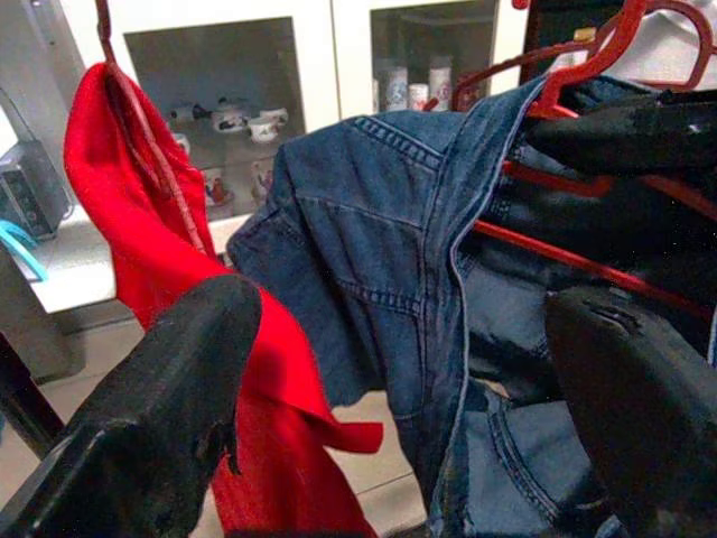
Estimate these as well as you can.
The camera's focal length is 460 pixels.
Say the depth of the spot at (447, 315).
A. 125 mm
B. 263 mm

B. 263 mm

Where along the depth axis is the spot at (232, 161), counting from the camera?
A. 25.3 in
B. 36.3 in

B. 36.3 in

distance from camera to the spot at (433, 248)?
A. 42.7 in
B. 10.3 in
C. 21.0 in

B. 10.3 in

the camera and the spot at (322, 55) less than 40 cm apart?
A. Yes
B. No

B. No

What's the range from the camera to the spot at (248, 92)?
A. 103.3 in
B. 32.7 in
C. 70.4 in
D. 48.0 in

B. 32.7 in

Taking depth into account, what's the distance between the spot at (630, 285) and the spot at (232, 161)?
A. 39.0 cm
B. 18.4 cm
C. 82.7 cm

C. 82.7 cm

